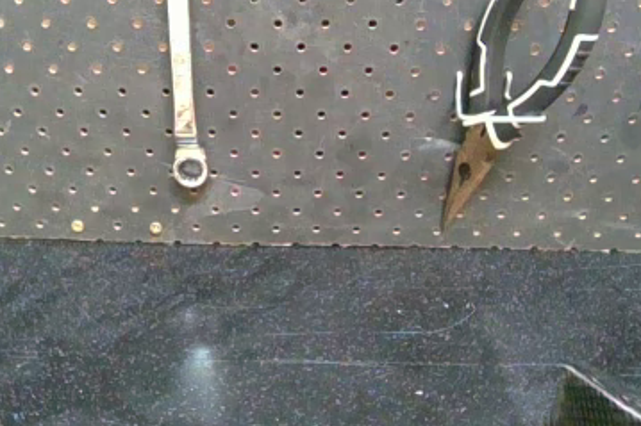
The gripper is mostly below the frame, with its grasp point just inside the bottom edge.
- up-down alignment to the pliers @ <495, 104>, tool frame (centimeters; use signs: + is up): -2.7
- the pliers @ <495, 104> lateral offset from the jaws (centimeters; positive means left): -11.8
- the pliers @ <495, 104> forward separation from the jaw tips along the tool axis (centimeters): 25.4
